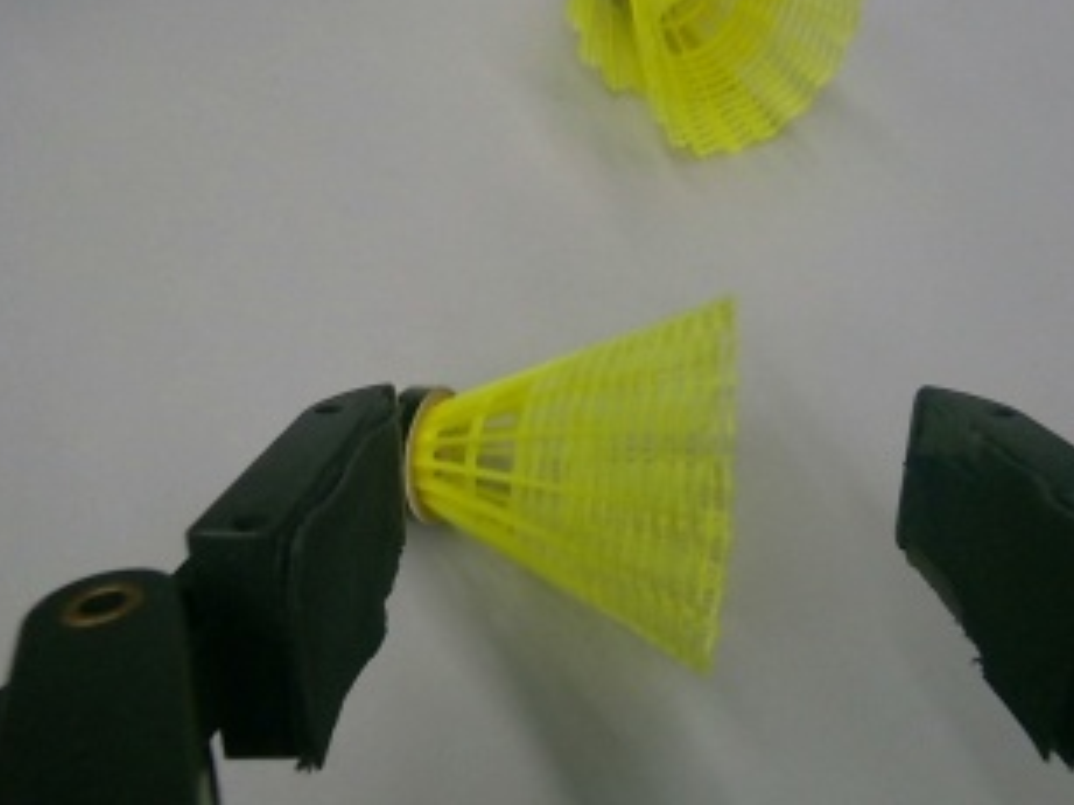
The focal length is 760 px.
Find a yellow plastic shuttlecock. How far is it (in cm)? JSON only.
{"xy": [708, 36], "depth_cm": 22.4}
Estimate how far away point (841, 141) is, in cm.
22.4
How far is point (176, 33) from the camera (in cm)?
22.4
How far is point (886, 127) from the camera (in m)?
0.23
